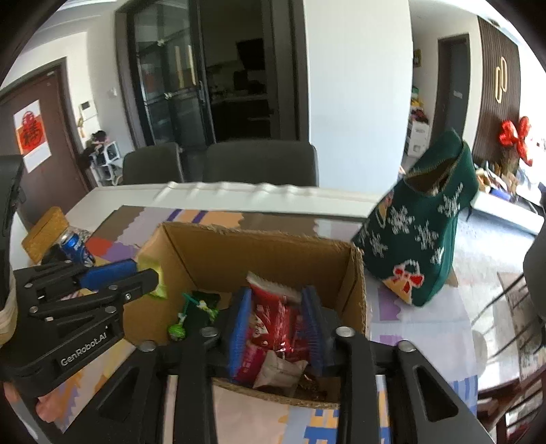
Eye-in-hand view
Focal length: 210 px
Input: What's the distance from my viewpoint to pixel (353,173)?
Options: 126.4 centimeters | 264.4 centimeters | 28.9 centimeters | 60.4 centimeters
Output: 126.4 centimeters
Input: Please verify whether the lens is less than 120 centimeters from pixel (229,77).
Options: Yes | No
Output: No
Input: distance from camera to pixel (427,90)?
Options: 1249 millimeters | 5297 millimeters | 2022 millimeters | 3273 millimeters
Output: 2022 millimeters
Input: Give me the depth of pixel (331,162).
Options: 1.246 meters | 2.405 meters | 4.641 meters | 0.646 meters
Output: 1.246 meters
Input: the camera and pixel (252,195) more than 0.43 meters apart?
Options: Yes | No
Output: Yes
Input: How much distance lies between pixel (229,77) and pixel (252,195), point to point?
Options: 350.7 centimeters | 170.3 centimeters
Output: 350.7 centimeters
